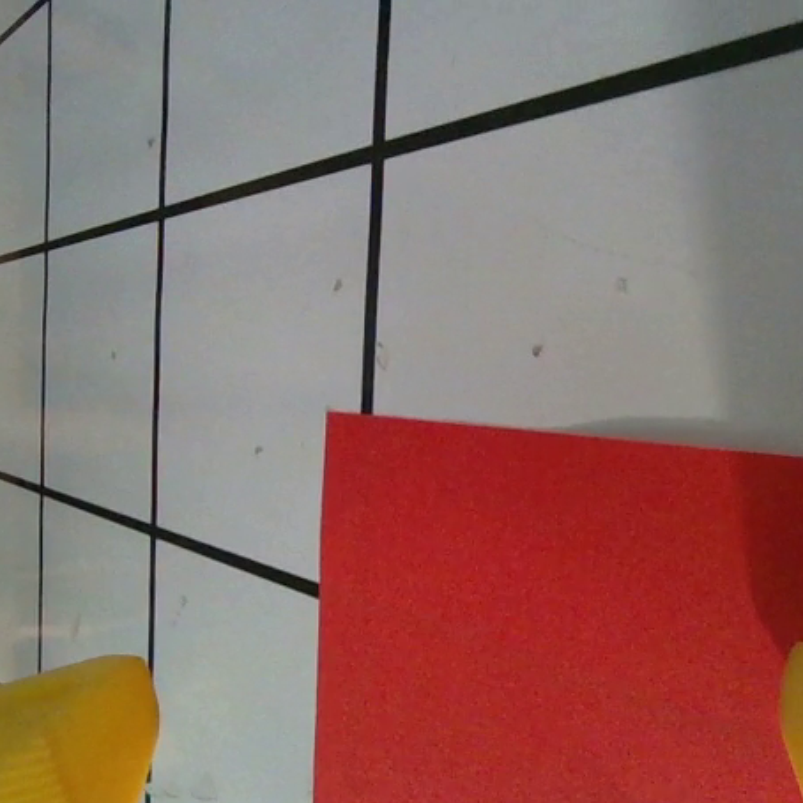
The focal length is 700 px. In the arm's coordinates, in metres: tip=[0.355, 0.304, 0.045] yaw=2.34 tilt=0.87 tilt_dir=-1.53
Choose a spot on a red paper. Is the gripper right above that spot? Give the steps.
Red paper: pixel (561, 616)
Spot straight below the gripper: (593, 642)
Error right in the image ≈ -0.006 m
Error up in the image ≈ 0.003 m
Image right, in the arm's axes = (cos(yaw), sin(yaw)) = (cos(2.34), sin(2.34)) = (-0.696, 0.718)
Image up, in the arm's axes = (-sin(yaw), cos(yaw)) = (-0.718, -0.696)
Move = error right · image right + error up · image up = -0.006 · (-0.696, 0.718) + 0.003 · (-0.718, -0.696) = (0.002, -0.006) m
Goal = tip + move = (0.355, 0.304) + (0.002, -0.006) = (0.357, 0.298) m
Length of the move = √(0.002² + (-0.006)²) = 0.006 m
Lined up (within 0.02 m)? 0.006 < 0.02, so yes
